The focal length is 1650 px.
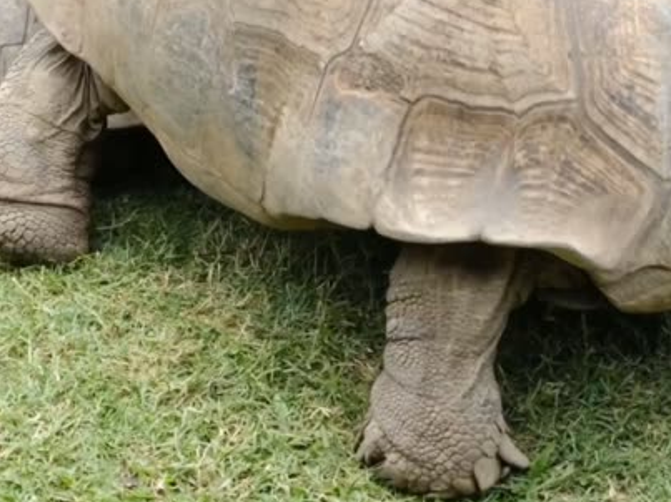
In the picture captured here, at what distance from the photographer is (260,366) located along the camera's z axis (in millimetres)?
3197

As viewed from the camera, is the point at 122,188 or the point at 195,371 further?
the point at 122,188

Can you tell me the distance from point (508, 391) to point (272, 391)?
0.44m

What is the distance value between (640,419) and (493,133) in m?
0.66

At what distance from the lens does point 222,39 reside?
301 cm

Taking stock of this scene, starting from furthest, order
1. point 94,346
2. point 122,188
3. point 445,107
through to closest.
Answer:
point 122,188 → point 94,346 → point 445,107

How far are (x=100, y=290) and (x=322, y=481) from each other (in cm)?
76

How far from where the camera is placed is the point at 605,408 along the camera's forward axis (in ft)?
10.1

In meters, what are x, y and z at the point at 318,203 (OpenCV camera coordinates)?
(-0.03, -0.08, 2.86)

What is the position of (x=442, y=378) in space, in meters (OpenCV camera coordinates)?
(0.18, 0.22, 2.88)

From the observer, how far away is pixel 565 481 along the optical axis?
2942 millimetres

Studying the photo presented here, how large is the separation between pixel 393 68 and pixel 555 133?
292 millimetres

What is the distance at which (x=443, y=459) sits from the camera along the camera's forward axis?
9.37 feet

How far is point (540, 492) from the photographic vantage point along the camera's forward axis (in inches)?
115

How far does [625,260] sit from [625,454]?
43 centimetres

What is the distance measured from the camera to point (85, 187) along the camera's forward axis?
3.62 metres

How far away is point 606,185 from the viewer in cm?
271

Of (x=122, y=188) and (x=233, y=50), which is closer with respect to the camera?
(x=233, y=50)

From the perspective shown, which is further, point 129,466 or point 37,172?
point 37,172

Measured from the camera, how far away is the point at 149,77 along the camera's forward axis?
3.18 meters

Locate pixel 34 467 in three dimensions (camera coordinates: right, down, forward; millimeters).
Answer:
(-539, 388, 2939)

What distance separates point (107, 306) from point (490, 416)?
35.6 inches

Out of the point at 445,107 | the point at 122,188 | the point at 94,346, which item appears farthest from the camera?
the point at 122,188
